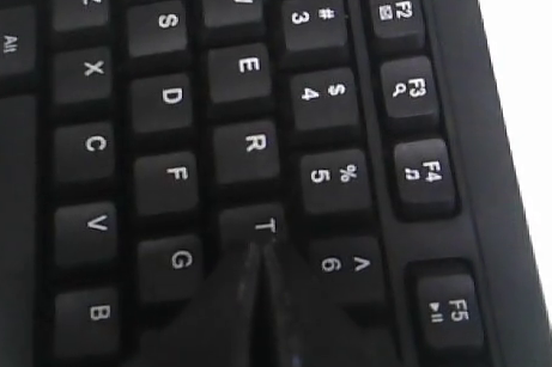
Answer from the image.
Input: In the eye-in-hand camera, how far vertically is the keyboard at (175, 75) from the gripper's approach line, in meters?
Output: Move 0.042 metres up.
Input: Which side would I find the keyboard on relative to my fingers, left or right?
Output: Left, no doubt.
